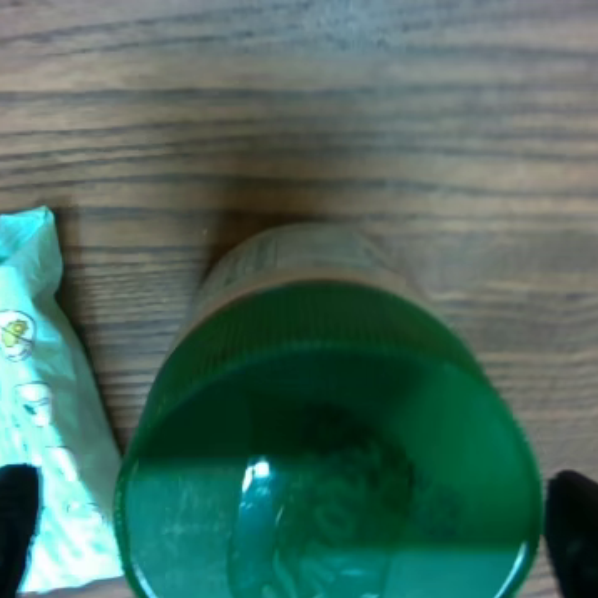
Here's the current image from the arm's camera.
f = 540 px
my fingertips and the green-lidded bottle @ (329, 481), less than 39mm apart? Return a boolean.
true
